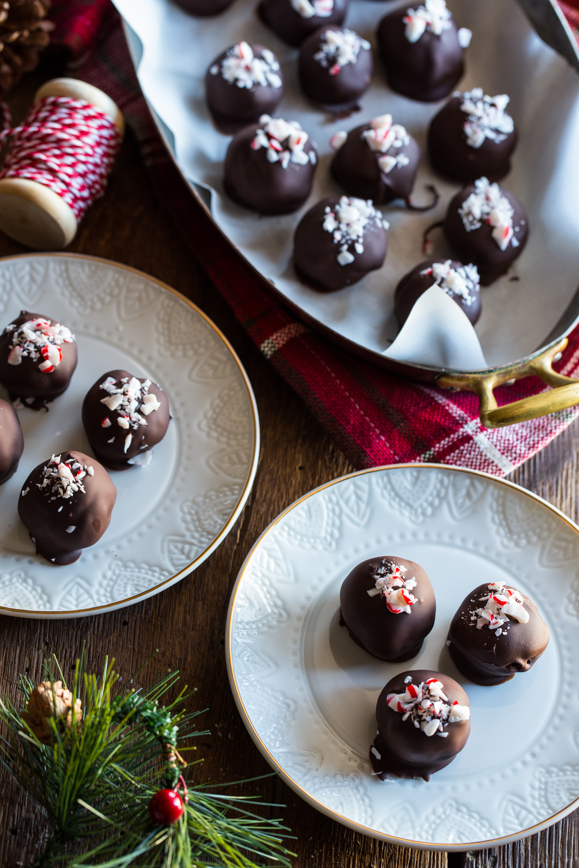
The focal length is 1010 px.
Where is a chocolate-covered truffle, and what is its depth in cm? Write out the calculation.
Pixel: (419, 725)
Opposite edges: (383, 779), (445, 675)
Apparent size = √((445 − 383)² + (779 − 675)²) = 121 px
True size ≈ 4.4 cm
Depth = focal length × true size / apparent size = 1010 × 4.4 / 121 = 36.7 cm
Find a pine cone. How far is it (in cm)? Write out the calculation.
Pixel: (49, 708)
Opposite edges: (31, 729), (68, 690)
Apparent size = √((68 − 31)² + (729 − 690)²) = 54 px
True size ≈ 1.9 cm
Depth = focal length × true size / apparent size = 1010 × 1.9 / 54 = 35.5 cm
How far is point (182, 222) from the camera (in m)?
0.51
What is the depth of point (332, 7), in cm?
53.1
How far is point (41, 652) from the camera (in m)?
0.41
